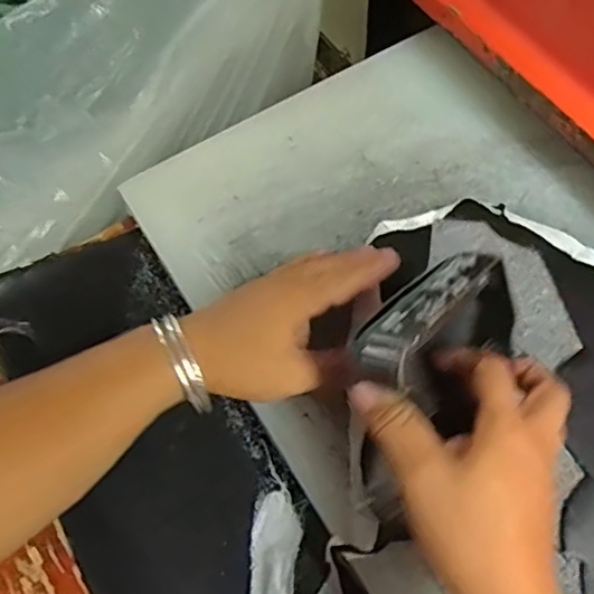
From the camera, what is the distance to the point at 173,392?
1.260ft

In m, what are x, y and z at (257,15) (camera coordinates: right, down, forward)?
(-0.028, -0.220, 0.489)

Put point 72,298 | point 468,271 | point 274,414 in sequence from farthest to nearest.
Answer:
1. point 72,298
2. point 274,414
3. point 468,271

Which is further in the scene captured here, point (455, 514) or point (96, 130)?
point (96, 130)

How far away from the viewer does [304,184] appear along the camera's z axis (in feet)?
1.629

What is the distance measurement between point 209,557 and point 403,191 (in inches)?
11.47

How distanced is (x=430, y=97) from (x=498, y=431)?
320 millimetres

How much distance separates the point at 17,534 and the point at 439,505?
23.0 cm

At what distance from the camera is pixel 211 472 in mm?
444

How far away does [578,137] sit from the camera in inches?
17.29

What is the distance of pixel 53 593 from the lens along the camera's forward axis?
1.331 ft

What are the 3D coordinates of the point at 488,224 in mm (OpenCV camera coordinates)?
(147, -56, 473)

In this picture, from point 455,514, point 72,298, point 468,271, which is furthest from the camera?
point 72,298

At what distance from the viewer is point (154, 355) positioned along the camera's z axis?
1.239ft

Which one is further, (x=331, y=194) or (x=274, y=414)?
(x=331, y=194)

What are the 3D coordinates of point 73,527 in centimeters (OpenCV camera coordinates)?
(-13.8, 14.4, 42.4)

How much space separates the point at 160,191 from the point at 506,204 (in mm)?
267

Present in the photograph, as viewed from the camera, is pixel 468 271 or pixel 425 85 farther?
pixel 425 85

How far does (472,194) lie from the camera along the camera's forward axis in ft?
1.600

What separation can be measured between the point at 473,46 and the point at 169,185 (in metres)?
0.263

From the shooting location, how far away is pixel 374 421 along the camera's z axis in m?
0.330

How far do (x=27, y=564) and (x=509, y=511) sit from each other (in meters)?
0.296

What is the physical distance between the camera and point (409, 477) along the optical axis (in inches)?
11.94
